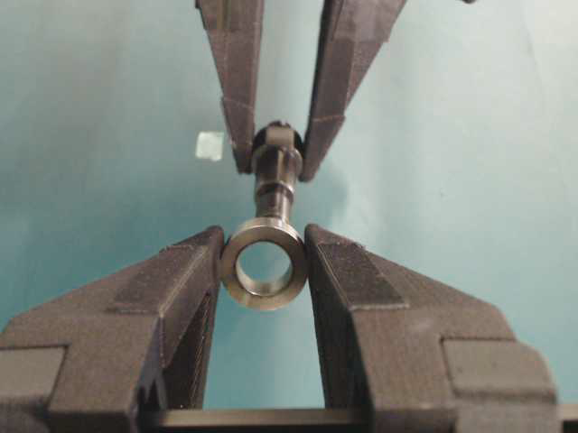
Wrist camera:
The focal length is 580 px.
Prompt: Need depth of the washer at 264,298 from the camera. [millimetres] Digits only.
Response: 159

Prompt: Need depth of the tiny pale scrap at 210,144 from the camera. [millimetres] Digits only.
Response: 242

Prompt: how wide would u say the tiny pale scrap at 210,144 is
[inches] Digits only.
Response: 0.4

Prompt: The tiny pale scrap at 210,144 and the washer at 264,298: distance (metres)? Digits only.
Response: 0.101

